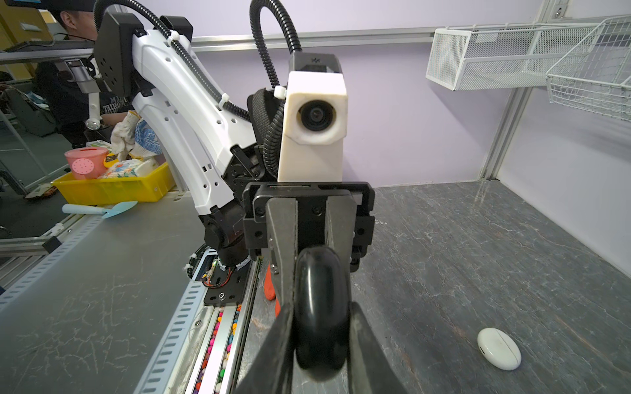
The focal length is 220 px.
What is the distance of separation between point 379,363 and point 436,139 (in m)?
0.749

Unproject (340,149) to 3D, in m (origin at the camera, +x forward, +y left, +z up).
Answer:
(0.152, -0.015, 0.025)

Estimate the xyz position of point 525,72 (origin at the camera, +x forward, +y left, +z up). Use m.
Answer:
(0.467, -0.438, 0.231)

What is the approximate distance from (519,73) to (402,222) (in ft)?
1.274

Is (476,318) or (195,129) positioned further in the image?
(476,318)

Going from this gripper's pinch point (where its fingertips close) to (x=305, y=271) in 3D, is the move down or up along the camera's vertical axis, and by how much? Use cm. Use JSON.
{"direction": "up", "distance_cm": 2.0}

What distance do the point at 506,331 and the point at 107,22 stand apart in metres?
0.690

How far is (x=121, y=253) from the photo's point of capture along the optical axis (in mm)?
515

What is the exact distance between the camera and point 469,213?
58.1 centimetres

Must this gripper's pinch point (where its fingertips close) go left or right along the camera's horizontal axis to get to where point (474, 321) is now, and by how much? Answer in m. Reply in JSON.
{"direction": "right", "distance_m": 0.256}

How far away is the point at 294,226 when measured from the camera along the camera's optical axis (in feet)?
0.452

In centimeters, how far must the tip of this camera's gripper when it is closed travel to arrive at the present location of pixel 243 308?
36.9

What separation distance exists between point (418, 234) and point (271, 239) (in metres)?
0.477

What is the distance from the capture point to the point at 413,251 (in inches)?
19.13

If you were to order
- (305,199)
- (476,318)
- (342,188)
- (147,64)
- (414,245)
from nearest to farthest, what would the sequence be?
1. (305,199)
2. (342,188)
3. (147,64)
4. (476,318)
5. (414,245)

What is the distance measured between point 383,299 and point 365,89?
0.495 metres

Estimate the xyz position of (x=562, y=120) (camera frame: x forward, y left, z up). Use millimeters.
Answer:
(545, -601, 159)

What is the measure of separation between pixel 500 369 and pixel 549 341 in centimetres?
10.0

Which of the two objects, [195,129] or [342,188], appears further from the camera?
[195,129]

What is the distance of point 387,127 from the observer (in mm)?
667

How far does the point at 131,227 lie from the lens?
588 millimetres

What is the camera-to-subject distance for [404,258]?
47.2 cm

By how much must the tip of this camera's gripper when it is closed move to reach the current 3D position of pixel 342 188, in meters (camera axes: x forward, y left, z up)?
(0.085, -0.020, 0.051)

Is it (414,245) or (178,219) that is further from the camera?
(178,219)

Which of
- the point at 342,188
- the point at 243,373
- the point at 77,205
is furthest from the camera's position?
the point at 77,205

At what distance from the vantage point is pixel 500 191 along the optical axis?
65.5 centimetres

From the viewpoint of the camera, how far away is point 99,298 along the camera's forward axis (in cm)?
42.5
